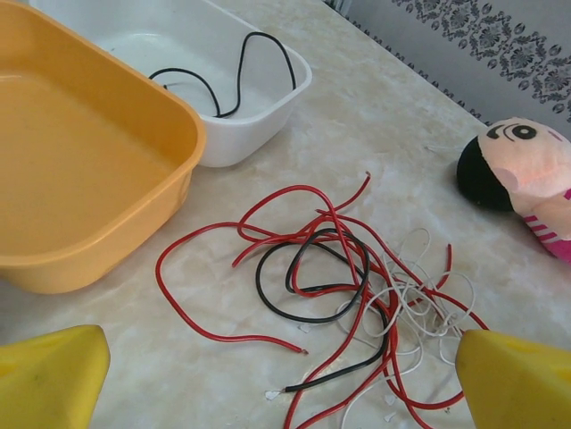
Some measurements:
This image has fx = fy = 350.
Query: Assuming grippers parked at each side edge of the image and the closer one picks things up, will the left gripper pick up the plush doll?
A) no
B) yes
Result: A
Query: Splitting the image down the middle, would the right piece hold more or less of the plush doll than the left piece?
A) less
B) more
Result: B
